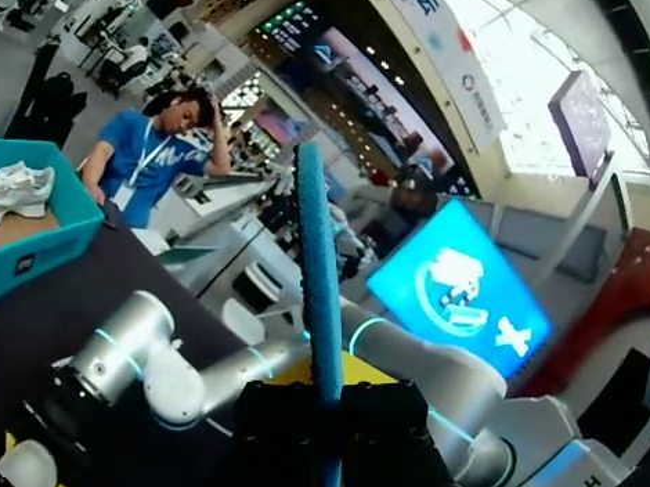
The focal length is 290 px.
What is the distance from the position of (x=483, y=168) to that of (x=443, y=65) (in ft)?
8.587

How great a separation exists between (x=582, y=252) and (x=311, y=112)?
615.5 cm

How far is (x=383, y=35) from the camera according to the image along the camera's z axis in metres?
5.570

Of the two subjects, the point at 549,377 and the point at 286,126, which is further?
the point at 286,126

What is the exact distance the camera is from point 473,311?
137.6 cm

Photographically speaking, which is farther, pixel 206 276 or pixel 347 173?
pixel 347 173

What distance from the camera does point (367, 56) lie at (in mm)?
5944

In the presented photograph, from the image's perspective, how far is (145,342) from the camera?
0.358 m

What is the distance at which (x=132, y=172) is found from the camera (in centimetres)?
107.9

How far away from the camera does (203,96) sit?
1.170m

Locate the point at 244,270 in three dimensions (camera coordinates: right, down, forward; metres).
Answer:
(-0.865, 0.289, 3.041)

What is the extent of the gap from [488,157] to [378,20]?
13.980ft

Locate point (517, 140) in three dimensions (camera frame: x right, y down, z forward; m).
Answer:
(4.613, -2.473, 5.601)

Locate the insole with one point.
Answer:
[318, 263]

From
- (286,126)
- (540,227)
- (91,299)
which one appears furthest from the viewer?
(286,126)

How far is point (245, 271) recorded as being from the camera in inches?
118.13

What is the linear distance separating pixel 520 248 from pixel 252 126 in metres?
6.043

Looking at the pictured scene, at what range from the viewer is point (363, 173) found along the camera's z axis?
6.689m
